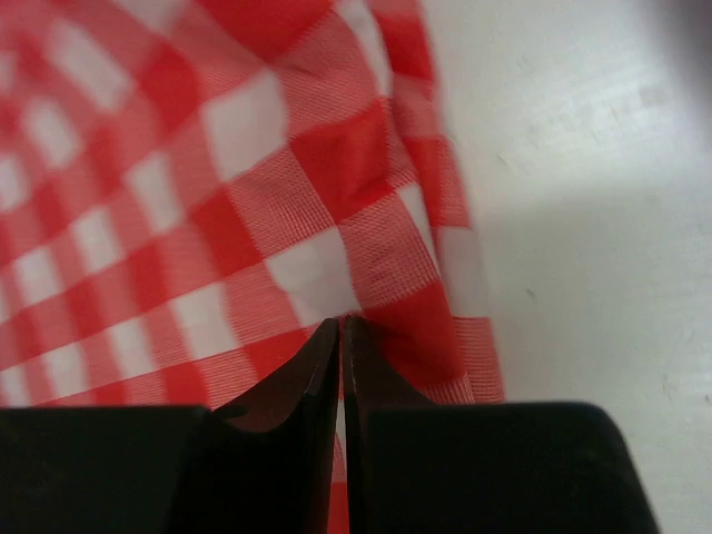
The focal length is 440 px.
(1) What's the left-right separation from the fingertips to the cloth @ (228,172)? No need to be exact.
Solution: 0.04 m left
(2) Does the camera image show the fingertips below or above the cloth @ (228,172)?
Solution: below
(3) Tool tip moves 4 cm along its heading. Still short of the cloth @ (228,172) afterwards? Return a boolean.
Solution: true
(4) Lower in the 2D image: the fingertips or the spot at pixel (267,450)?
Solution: the spot at pixel (267,450)
